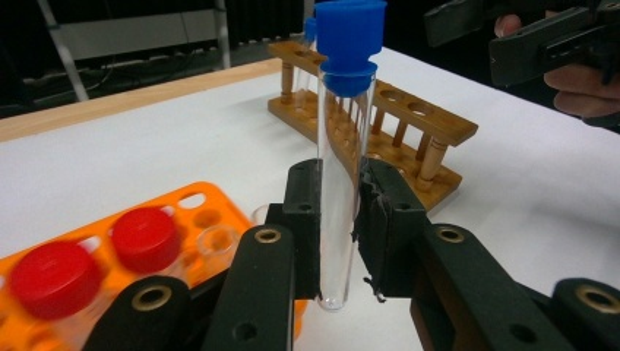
Comparing how far the spot at 234,144 and the orange rack at 208,212 are from the camera, the nearer is the orange rack at 208,212.
The distance from the orange rack at 208,212 to the spot at 496,145 is 35.9 centimetres.
The estimated distance from the spot at 354,187 to the spot at 356,316 is 16.0 centimetres.
